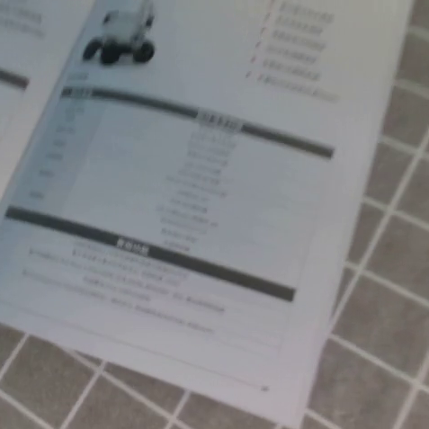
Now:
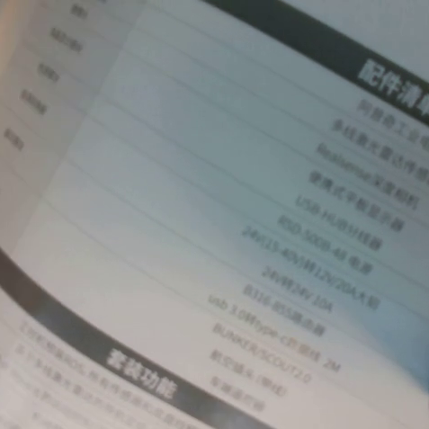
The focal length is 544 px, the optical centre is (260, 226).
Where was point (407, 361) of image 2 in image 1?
[247, 218]
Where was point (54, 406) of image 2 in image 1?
[97, 273]
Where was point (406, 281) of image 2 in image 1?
[240, 188]
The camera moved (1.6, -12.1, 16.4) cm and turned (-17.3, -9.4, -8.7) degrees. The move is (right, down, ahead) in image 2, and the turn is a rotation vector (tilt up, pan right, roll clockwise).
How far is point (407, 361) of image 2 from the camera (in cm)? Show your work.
In image 1: (247, 218)
Lens distortion: small
Without the rotation = (247, 218) rotated by (17.3, 9.4, 8.7) degrees = (353, 52)
Parallax in y = 52 - 361 = -309 px
Pixels from centre = 52 - 226 = -174 px
Depth = (focal length × move down - pixels from centre × move ahead) / parallax = (544 × (-12.1) - (-174) × 16.4) / (-309) = (-6582.4 - (-2853.6)) / (-309) = -3728.8 / (-309) = 12.1 cm
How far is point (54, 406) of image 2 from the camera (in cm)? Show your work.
In image 1: (97, 273)
Lens distortion: small
Without the rotation = (97, 273) rotated by (17.3, 9.4, 8.7) degrees = (195, 90)
Parallax in y = 90 - 406 = -316 px
Pixels from centre = 90 - 226 = -136 px
Depth = (focal length × move down - pixels from centre × move ahead) / parallax = (544 × (-12.1) - (-136) × 16.4) / (-316) = (-6582.4 - (-2230.4)) / (-316) = -4352 / (-316) = 13.8 cm
